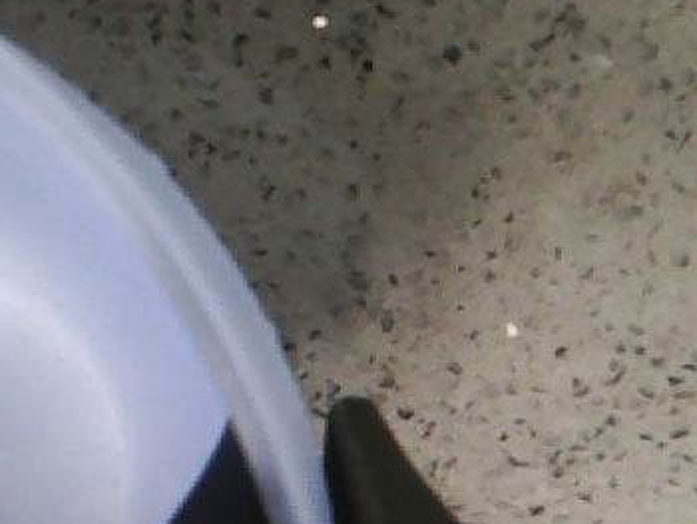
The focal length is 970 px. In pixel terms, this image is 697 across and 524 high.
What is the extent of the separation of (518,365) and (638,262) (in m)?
0.024

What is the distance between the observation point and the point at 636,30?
0.143 meters

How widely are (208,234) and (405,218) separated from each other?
1.94 inches

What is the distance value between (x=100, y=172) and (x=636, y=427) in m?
0.091

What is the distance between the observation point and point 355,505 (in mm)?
91

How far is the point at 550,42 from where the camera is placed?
0.475 feet

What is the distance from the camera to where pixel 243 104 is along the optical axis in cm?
15.0

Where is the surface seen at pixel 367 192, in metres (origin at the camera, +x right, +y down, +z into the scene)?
(0.003, -0.011, 0.150)

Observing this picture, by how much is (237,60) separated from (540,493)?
0.081m

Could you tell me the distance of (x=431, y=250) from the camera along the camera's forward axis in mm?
150

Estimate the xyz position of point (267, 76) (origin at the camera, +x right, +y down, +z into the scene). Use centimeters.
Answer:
(-1.3, -2.9, 15.0)

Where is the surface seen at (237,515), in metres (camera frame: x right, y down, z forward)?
(-0.010, 0.023, 0.088)

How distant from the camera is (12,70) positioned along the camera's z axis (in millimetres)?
104

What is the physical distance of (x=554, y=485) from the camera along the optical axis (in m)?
0.152

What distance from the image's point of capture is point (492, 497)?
0.503 feet

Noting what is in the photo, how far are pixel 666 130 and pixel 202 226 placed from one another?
0.246ft

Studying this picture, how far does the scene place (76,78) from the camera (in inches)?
6.00

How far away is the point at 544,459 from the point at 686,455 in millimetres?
20
